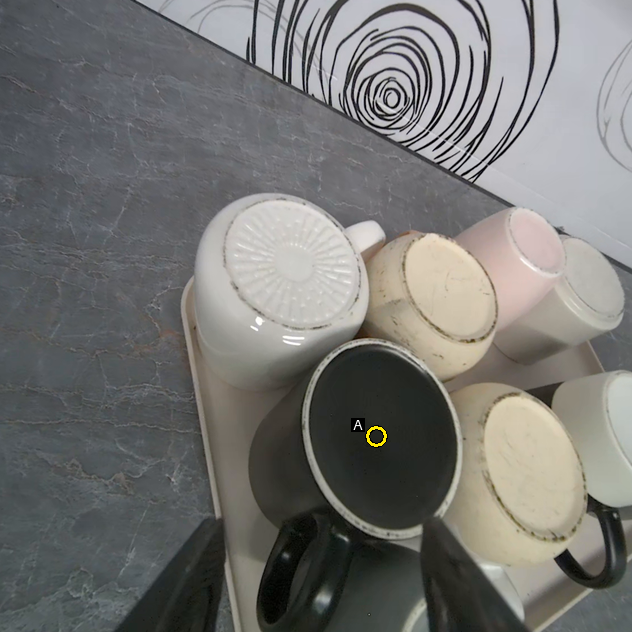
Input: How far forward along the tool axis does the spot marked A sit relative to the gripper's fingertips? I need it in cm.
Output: Approx. 6.3 cm
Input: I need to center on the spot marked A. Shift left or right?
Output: Right
